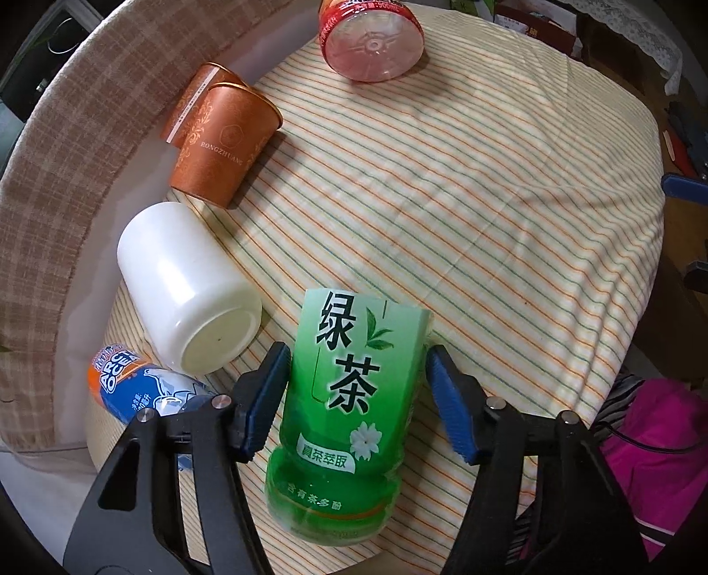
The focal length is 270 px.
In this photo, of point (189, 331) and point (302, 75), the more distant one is point (302, 75).
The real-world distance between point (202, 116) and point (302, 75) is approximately 5 inches.
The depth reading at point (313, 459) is 4 inches.
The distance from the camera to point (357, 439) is 4 inches.
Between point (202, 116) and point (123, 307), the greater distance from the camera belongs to point (123, 307).
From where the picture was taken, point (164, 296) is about 5 inches away.
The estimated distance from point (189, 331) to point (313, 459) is 3 inches.
